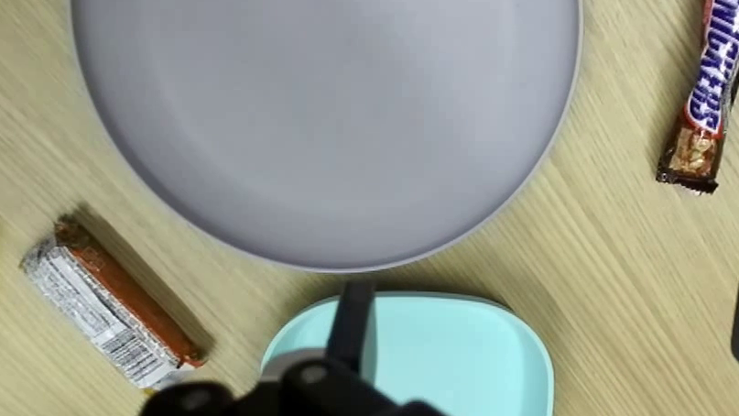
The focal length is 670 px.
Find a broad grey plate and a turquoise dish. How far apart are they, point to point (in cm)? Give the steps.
Broad grey plate: at (351, 91), depth ≈ 37.3 cm
Turquoise dish: at (470, 365), depth ≈ 44.7 cm
Offset in the image plane ≈ 18.2 cm
Depth offset = 44.7 − 37.3 = 7.4 cm
Distance = √(offset in the image plane² + depth offset²) = √(18.2² + 7.4²) = 19.6 cm
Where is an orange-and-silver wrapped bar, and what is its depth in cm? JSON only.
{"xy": [113, 306], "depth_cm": 39.2}
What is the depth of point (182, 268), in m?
0.413
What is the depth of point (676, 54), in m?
0.378
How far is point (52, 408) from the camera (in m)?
0.447
